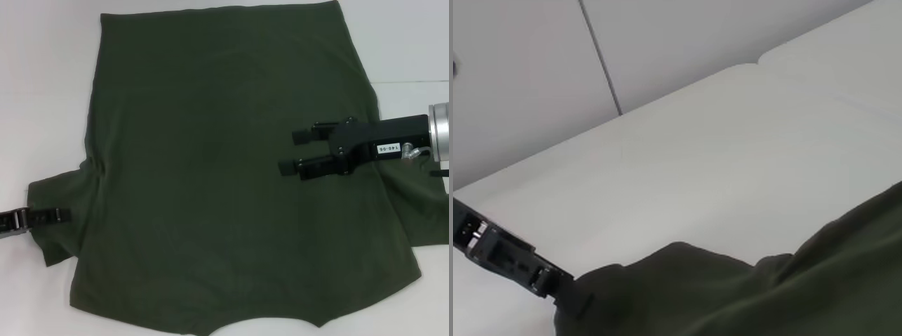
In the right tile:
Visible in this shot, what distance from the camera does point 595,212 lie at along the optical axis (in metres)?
0.669

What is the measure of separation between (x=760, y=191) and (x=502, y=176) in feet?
0.984

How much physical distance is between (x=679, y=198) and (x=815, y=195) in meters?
0.118

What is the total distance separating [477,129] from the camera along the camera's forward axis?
0.811 metres

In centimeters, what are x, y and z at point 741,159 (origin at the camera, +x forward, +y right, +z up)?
(67.6, 5.5, 0.7)

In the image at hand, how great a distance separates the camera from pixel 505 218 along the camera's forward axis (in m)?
0.710

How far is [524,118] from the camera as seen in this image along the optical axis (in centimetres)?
82.5

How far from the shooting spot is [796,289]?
490 millimetres

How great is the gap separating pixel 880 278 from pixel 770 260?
7.6cm

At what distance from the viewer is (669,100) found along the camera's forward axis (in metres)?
0.843

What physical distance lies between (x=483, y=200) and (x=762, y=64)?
0.330m

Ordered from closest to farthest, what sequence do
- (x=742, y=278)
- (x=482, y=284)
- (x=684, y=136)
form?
(x=742, y=278), (x=482, y=284), (x=684, y=136)

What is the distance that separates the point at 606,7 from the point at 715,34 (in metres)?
0.131

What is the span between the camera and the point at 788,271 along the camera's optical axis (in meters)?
0.510

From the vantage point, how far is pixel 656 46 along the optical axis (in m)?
0.848

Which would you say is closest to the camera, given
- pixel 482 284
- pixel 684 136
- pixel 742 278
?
pixel 742 278

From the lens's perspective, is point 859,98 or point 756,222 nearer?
point 756,222

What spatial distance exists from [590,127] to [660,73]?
0.321 feet

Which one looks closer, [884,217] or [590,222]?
[884,217]

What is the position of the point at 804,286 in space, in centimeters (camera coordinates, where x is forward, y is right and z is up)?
(49.2, 7.9, -7.4)

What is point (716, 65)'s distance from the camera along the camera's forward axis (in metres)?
0.884

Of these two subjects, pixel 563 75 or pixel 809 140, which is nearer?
pixel 809 140

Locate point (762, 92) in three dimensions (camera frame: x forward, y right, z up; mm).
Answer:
(786, 86, 76)
